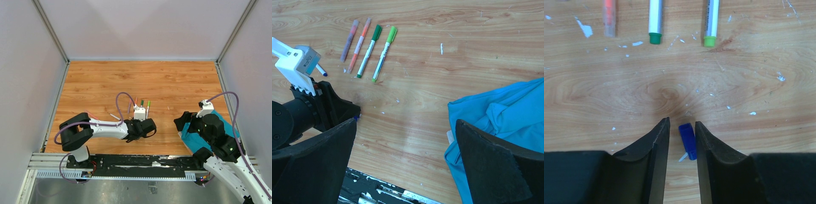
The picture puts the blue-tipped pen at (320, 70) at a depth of 45.5 cm.
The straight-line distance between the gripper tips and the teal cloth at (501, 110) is 18.1 cm.
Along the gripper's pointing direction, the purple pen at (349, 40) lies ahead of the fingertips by 32.2 cm.
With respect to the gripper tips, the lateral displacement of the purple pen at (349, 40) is 14.5 cm left.
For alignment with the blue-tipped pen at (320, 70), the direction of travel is left.
